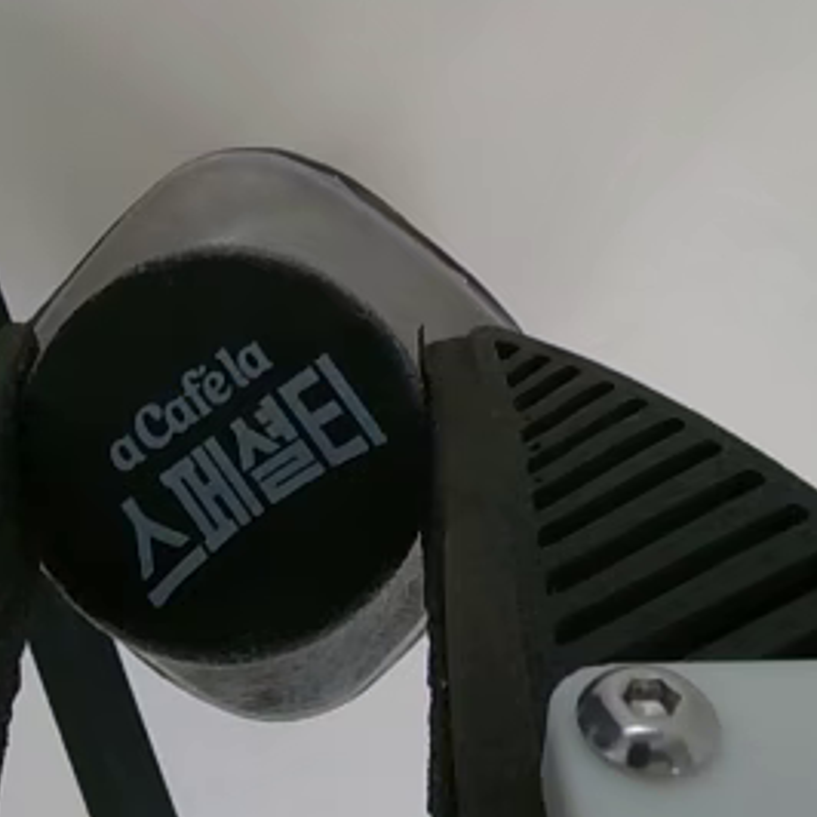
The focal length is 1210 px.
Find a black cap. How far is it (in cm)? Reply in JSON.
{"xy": [219, 425], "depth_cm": 10.8}
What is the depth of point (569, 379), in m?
0.110
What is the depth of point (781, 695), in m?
0.064
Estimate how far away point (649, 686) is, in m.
0.064
